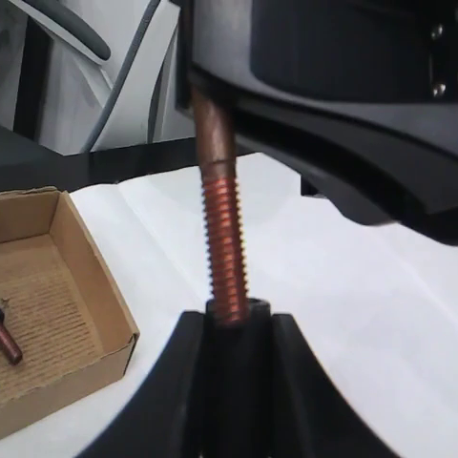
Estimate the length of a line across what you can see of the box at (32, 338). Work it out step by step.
True size ≈ 18.9 cm
Edge pixels: (32, 190), (32, 423)
Apparent size = 423 − 190 = 233 px
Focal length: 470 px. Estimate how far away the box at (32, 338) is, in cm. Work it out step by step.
Distance = focal length × true size ÷ apparent size = 470 × 18.9 ÷ 233 = 38.1 cm
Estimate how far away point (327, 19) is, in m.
0.11
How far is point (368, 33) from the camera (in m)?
0.11
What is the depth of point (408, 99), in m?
0.12
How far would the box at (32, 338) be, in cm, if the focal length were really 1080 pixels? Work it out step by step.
Distance = focal length × true size ÷ apparent size = 1080 × 18.9 ÷ 233 = 87.6 cm
